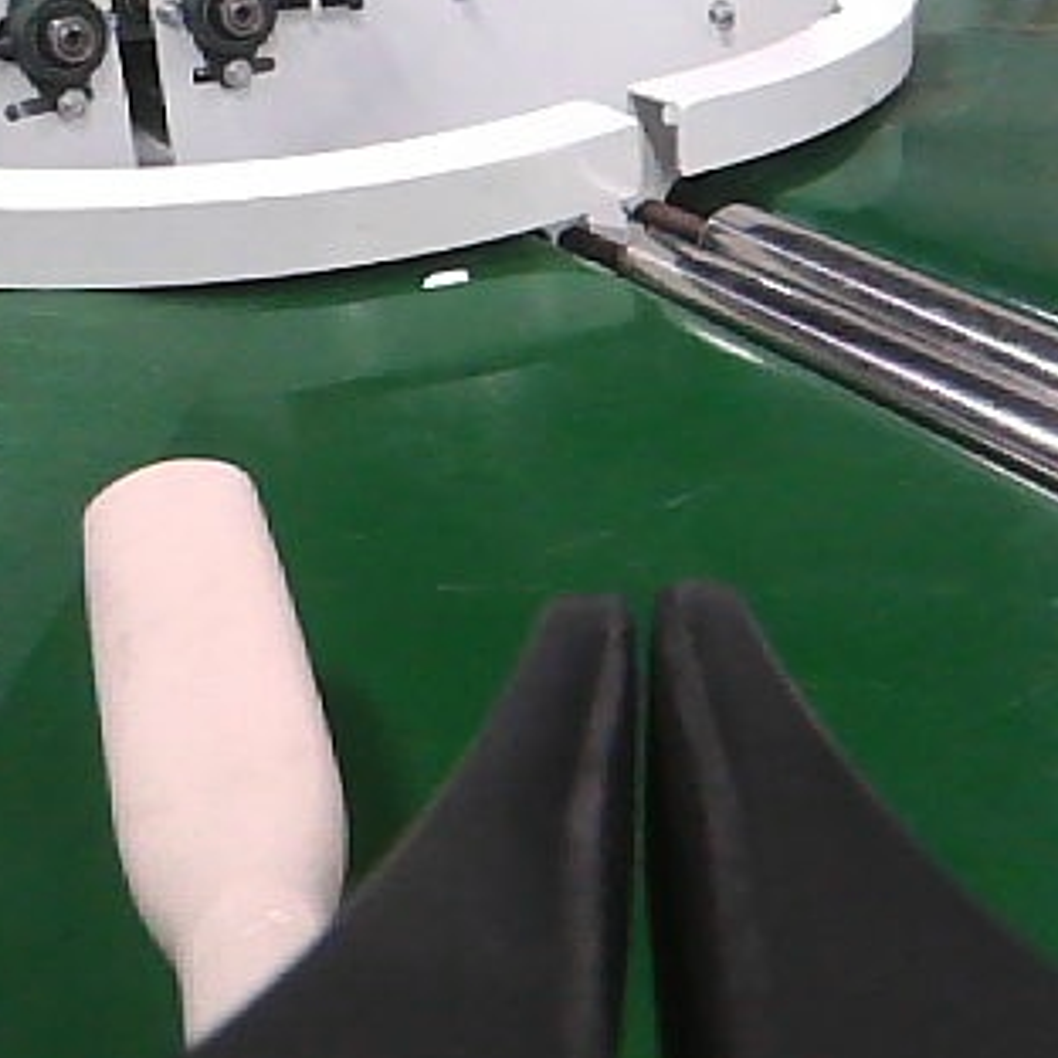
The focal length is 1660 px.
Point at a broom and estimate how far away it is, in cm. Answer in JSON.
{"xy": [211, 723], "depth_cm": 29.5}
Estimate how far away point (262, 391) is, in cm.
53.7
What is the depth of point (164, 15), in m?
1.080
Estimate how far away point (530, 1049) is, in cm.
6.4
